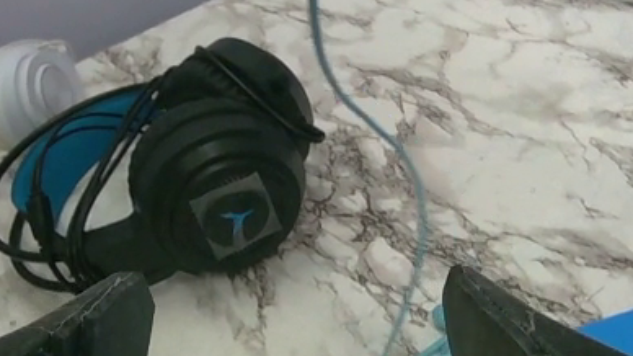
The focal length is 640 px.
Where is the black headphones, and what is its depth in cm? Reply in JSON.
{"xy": [221, 129], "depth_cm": 33.6}
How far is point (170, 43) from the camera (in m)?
0.607
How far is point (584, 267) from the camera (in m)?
0.363
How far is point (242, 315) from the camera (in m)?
0.371
